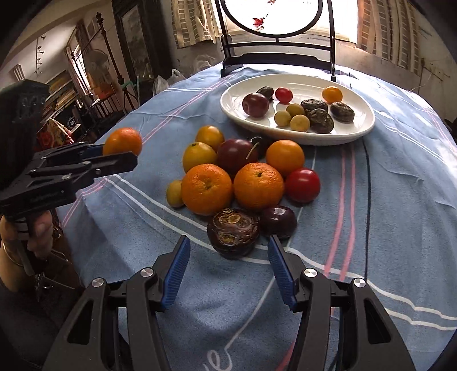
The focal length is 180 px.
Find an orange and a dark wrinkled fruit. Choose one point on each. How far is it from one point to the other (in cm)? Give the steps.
Orange: pixel (207, 188), depth ~ 13.7 cm
Dark wrinkled fruit: pixel (232, 231), depth ~ 12.5 cm
Offset in the image plane ~ 3.7 cm
Depth offset = 13.7 - 12.5 = 1.2 cm
Straight-line distance = sqrt(offset in the image plane**2 + depth offset**2) = sqrt(3.7**2 + 1.2**2) = 3.9 cm
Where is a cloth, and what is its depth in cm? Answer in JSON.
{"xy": [229, 320], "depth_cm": 9.1}
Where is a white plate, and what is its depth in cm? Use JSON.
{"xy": [303, 86], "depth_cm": 29.3}
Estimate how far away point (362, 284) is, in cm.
5.9
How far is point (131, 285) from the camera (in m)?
0.063
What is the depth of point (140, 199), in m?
0.192
